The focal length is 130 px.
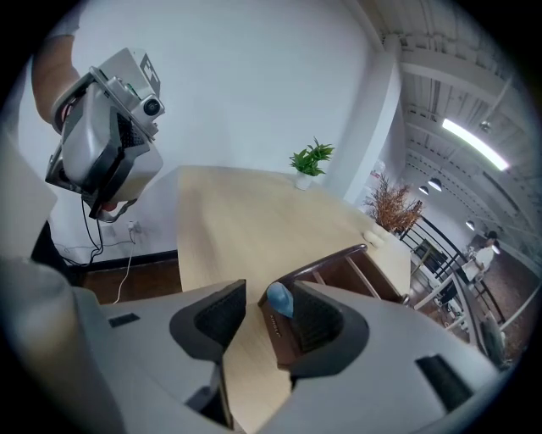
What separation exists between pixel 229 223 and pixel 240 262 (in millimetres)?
119

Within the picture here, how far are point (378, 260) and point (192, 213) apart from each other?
61.0 centimetres

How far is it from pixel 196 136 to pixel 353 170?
4.655 ft

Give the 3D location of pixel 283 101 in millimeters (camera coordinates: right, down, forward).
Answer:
(77, -701, 628)

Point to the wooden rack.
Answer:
(356,272)

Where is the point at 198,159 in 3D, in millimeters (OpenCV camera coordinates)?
(-414, -323, 646)

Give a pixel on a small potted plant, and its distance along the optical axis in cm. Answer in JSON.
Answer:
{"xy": [309, 161], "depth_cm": 67.1}

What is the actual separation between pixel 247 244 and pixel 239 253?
0.03 meters

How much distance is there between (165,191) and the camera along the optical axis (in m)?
0.65

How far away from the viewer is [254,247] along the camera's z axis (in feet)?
0.89

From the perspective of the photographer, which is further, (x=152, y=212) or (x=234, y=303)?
(x=152, y=212)

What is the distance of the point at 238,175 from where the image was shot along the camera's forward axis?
0.64 meters

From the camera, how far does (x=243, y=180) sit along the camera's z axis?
0.60 metres

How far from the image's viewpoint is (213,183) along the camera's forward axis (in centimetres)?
49.1

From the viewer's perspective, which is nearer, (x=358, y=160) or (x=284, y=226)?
(x=284, y=226)

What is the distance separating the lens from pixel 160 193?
642mm

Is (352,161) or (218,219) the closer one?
(218,219)

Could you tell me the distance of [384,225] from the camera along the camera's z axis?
37.0cm

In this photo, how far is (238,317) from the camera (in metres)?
0.08
